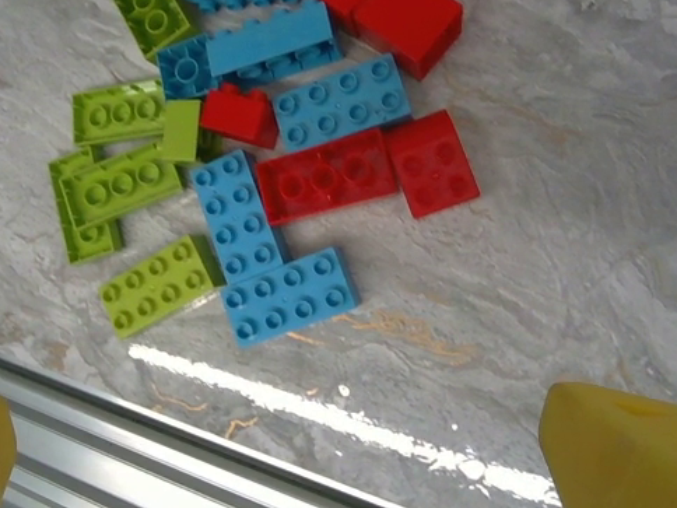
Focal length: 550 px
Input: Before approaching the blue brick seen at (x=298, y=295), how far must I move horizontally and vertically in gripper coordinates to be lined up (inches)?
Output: 0.5 right and 3.2 down
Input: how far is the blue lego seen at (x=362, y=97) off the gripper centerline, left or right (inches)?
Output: 1.7 right
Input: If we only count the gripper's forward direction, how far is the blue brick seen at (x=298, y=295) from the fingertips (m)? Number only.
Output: 0.154
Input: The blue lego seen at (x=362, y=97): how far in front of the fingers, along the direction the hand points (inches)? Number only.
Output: 7.5
